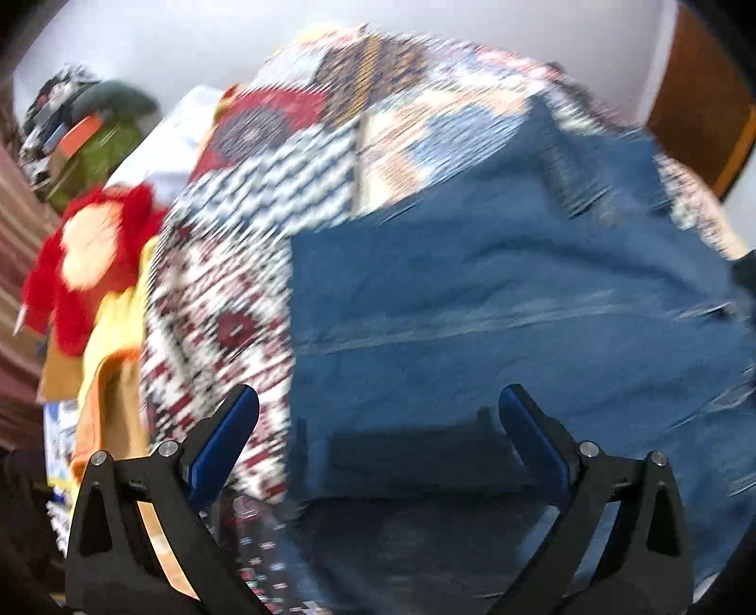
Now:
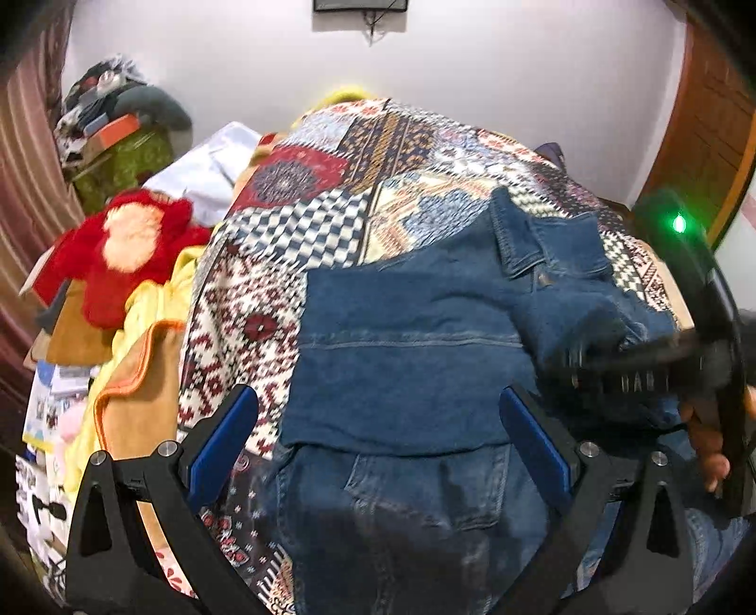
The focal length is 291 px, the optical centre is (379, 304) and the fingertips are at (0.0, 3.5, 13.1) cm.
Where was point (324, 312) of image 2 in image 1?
[319, 293]
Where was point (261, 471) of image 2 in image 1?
[272, 519]
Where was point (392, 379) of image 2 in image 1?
[426, 389]
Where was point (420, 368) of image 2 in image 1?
[465, 368]
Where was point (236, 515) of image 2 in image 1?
[254, 567]
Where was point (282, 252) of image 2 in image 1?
[250, 221]
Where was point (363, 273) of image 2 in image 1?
[364, 227]
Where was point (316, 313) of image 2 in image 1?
[309, 297]
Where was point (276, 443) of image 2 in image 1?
[283, 484]
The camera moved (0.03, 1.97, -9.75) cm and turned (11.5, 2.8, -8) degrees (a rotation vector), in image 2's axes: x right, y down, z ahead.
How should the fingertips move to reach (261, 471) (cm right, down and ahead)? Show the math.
Same point in image 1: (272, 519)
Lens distortion: too large to triangulate
Depth by eye ≈ 21.0 cm
Right of the camera ≈ -10.4 cm
Down from the camera ≈ 14.7 cm
From the fingertips = (right, down, depth) − fingertips = (-10.4, 14.7, 21.0) − (0.0, 3.5, 13.1) = (-10.4, 11.2, 7.9) cm
Between the fingers? no
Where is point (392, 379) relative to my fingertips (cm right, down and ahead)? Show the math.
Same point in image 1: (426, 389)
Lens distortion: small
Corrected for the turn = (426, 389) rotated by (-11.5, -2.8, 8) degrees = (397, 462)
Parallax in y = 462 − 379 = 83 px
Pixels from centre = 462 − 304 = 158 px
Depth = (focal length × move down − pixels from centre × move ahead) ÷ parallax = (291 × 1.97 − 158 × (-9.75)) ÷ 83 = (573.27 − (-1540.5)) ÷ 83 = 2113.77 ÷ 83 = 25.5 cm
Right of the camera ≈ 1.2 cm
Down from the camera ≈ 6.7 cm
From the fingertips = (right, down, depth) − fingertips = (1.2, 6.7, 25.5) − (0.0, 3.5, 13.1) = (1.2, 3.2, 12.4) cm
Between the fingers? no
